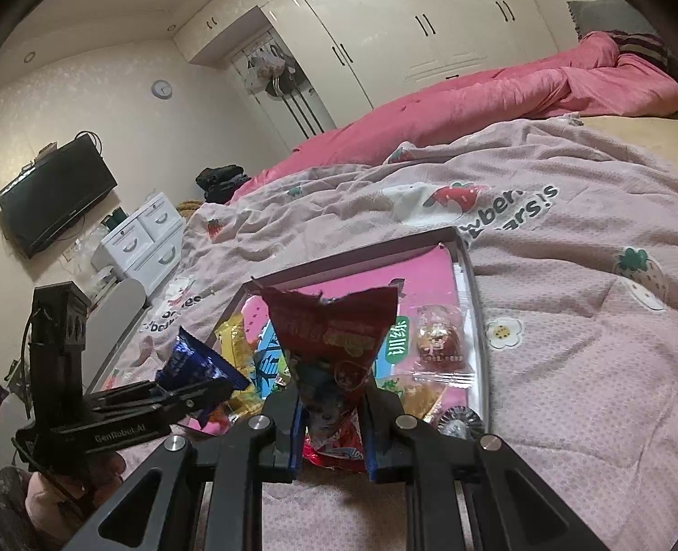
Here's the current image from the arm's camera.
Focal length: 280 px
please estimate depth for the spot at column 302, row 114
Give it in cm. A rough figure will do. 290 centimeters
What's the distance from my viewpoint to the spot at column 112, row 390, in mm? 163 millimeters
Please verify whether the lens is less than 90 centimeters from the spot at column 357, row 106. no
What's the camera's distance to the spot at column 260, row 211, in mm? 646 millimeters
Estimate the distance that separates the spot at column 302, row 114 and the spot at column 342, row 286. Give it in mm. 3254 millimeters
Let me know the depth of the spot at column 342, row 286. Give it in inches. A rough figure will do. 13 inches
